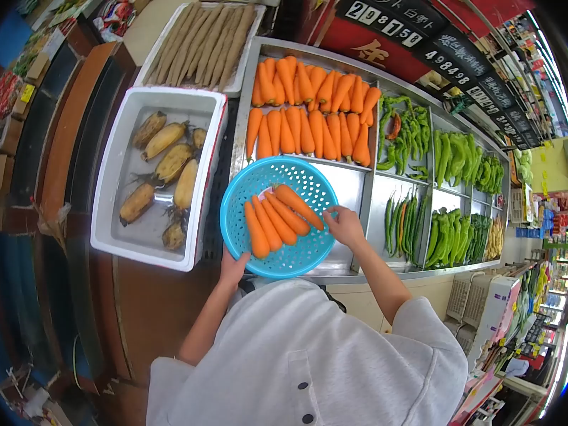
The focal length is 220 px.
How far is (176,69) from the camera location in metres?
0.600

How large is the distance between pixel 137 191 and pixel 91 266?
115.2 cm

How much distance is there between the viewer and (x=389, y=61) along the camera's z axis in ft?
2.171

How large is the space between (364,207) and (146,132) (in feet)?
2.667

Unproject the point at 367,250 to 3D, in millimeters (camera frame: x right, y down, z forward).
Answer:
(187, 83, 461)

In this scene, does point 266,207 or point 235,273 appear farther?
point 266,207

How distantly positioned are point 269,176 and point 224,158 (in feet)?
0.655

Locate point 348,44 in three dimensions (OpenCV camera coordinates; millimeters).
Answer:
(253, -641, 621)

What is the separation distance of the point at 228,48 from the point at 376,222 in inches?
35.77

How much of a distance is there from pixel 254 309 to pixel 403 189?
0.798 m

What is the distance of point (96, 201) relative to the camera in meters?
0.448

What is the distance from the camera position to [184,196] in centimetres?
58.0

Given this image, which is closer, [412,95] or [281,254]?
[281,254]

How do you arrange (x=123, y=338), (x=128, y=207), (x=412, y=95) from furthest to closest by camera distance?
(x=123, y=338) → (x=412, y=95) → (x=128, y=207)

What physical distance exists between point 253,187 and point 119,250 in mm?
432

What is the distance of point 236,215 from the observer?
60.9 cm

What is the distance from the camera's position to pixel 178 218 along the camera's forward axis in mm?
588

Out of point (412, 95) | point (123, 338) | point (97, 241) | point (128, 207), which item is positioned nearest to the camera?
point (97, 241)

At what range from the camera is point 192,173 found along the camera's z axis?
583 millimetres

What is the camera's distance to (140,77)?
1.926 ft

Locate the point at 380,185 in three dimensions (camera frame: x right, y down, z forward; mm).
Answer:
(411, -119, 861)

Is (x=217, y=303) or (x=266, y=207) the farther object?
(x=266, y=207)

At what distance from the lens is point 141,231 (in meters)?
0.576
